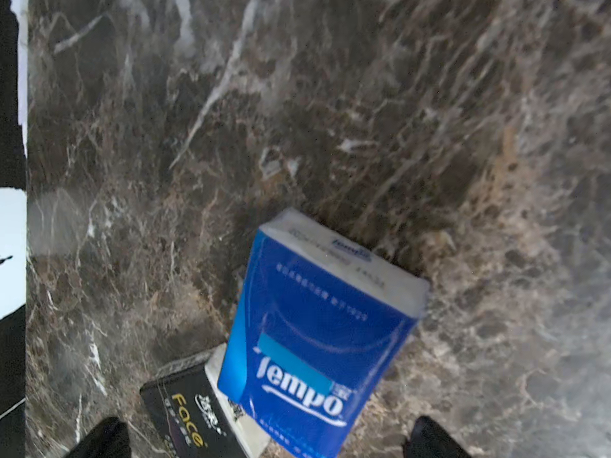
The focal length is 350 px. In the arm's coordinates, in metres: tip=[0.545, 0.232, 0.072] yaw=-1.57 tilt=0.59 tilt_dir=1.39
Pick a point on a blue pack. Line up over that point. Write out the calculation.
Blue pack: pixel (319, 342)
Where the gripper would land: (304, 374)
Gap right in the image ≈ 0.005 m
Gap up in the image ≈ 0.013 m
Image right, in the arm's axes = (cos(yaw), sin(yaw)) = (cos(-1.57), sin(-1.57)) = (0.001, -1.000)
Image up, in the arm's axes = (-sin(yaw), cos(yaw)) = (1.000, 0.001)
Move = gap right × image right + gap up × image up = 0.005 × (0.001, -1.000) + 0.013 × (1.000, 0.001) = (0.013, -0.005) m
New position = tip + move = (0.545, 0.232) + (0.013, -0.005) = (0.558, 0.227) m
Length of the move = √(0.013² + (-0.005)²) = 0.014 m
Lined up before moving (within 0.02 m)? 0.014 < 0.02, so yes
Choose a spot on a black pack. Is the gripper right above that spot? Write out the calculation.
Black pack: pixel (196, 412)
Where the gripper would land: (304, 374)
Gap right in the image ≈ -0.058 m
Gap up in the image ≈ -0.055 m
Image right, in the arm's axes = (cos(yaw), sin(yaw)) = (cos(-1.57), sin(-1.57)) = (0.001, -1.000)
Image up, in the arm's axes = (-sin(yaw), cos(yaw)) = (1.000, 0.001)
Move = gap right × image right + gap up × image up = -0.058 × (0.001, -1.000) + (-0.055) × (1.000, 0.001) = (-0.055, 0.058) m
New position = tip + move = (0.545, 0.232) + (-0.055, 0.058) = (0.490, 0.290) m
Length of the move = √((-0.055)² + 0.058²) = 0.080 m
Lined up (within 0.02 m)? 0.080 ≥ 0.02, so no
